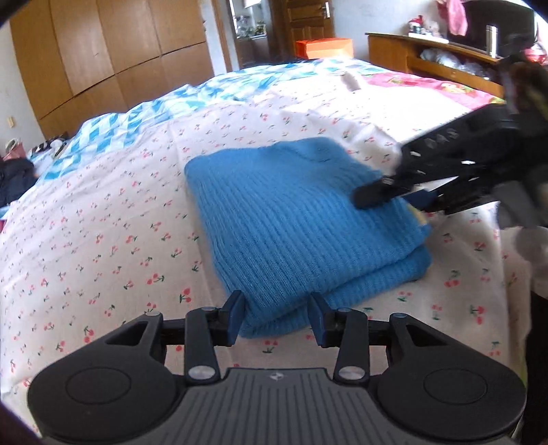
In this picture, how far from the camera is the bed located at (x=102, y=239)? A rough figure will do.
About 28 centimeters.
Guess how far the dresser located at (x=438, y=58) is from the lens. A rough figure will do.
About 89 centimeters.
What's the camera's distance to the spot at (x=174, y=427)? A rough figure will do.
About 4 centimeters.
